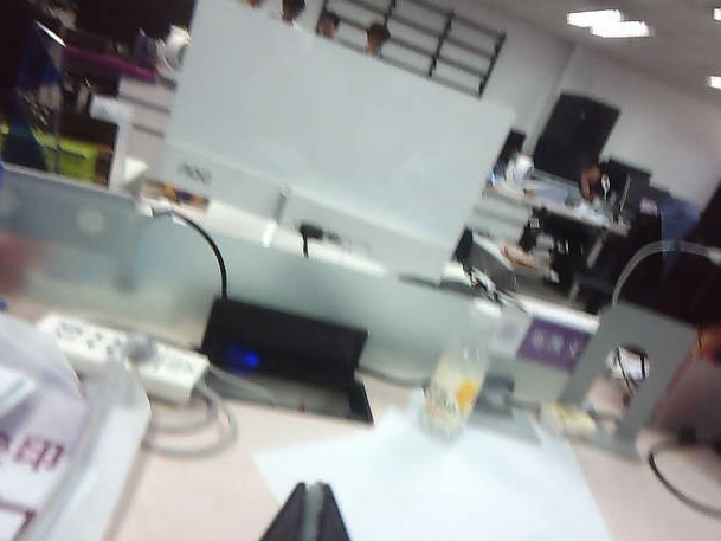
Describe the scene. A tilted view of an office or lab shows a light-coloured desk with a white power strip, a black box with a blue light, a sheet of white paper and a clear bottle. Behind a low divider is the back of a large white monitor. More cluttered desks and a few people are in the background.
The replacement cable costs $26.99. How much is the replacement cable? $26.99
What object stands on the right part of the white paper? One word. Bottle
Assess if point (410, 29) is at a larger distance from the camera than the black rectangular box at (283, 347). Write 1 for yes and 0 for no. 1
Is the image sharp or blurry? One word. Blurry
